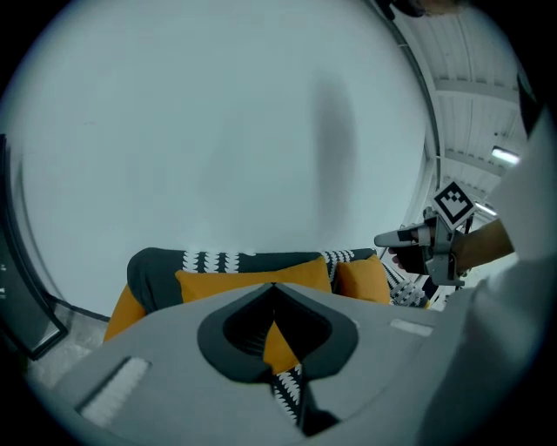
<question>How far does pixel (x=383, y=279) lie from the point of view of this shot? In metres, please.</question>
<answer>0.683 metres</answer>
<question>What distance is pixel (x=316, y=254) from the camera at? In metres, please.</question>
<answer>0.615 metres</answer>
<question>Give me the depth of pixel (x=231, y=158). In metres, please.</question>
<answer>0.341 metres</answer>
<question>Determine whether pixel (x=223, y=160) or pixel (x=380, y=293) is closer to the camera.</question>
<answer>pixel (x=223, y=160)</answer>
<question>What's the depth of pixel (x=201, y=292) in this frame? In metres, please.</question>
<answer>0.265 metres</answer>
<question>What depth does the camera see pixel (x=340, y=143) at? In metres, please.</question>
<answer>0.467 metres</answer>
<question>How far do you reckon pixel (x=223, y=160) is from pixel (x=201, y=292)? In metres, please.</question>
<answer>0.349 metres</answer>
